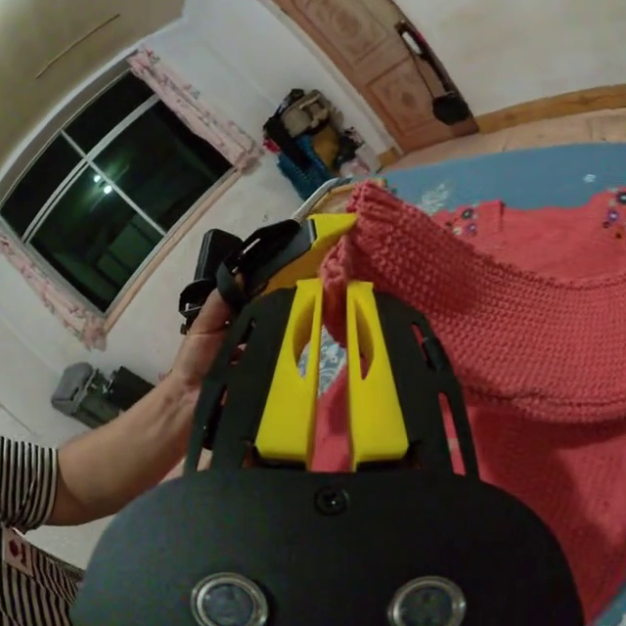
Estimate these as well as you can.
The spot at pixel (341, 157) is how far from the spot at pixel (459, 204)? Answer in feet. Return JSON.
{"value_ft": 12.9}
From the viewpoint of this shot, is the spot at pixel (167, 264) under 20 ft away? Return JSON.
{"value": true}
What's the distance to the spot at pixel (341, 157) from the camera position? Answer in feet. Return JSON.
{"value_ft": 13.4}
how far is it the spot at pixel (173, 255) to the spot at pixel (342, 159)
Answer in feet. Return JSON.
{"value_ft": 11.2}
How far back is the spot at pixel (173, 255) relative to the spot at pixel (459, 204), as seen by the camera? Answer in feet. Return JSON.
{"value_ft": 12.3}
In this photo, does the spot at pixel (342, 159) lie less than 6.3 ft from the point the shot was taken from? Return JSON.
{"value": false}
